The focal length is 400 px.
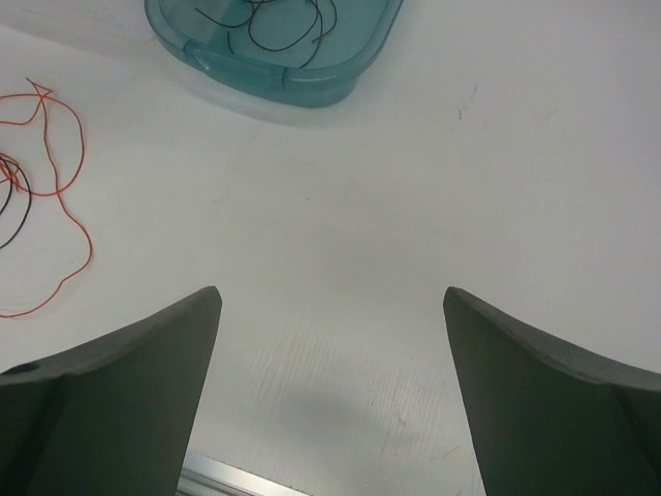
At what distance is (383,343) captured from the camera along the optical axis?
0.38 m

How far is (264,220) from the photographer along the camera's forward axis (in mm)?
413

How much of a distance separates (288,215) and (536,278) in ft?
0.84

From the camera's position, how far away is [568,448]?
7.1 cm

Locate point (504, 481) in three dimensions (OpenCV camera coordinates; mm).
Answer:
(42, 56, 98)

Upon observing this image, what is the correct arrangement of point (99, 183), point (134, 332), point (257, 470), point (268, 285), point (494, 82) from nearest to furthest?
point (134, 332) < point (257, 470) < point (268, 285) < point (99, 183) < point (494, 82)

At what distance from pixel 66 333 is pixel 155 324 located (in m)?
0.34

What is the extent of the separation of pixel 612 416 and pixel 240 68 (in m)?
0.40

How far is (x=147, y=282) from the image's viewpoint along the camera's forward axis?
39.2 centimetres

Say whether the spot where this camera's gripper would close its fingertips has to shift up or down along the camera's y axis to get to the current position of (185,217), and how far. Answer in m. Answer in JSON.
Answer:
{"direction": "up", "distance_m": 0.055}

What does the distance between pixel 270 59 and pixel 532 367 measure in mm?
481

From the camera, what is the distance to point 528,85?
47.0cm

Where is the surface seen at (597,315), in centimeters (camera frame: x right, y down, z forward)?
(25.5, 6.0, 38.4)

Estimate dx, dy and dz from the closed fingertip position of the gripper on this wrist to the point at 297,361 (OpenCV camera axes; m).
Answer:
(-0.030, 0.081, 0.220)

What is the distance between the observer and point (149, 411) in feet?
0.31

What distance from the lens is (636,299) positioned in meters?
0.39

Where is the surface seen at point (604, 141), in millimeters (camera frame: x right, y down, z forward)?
(306, -126, 447)

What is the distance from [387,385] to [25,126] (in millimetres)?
479

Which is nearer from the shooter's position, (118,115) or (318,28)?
(118,115)

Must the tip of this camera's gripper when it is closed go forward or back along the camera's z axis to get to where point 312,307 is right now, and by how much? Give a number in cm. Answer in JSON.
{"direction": "forward", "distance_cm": 23.6}

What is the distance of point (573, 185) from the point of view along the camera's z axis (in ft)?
1.41

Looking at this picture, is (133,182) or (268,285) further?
(133,182)

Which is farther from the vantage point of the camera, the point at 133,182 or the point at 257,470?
the point at 133,182

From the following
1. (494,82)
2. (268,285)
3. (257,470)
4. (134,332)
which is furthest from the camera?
(494,82)

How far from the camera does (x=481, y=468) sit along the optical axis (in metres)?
0.11

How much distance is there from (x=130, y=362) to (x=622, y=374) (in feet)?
0.32

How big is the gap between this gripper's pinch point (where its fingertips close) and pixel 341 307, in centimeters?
23.9
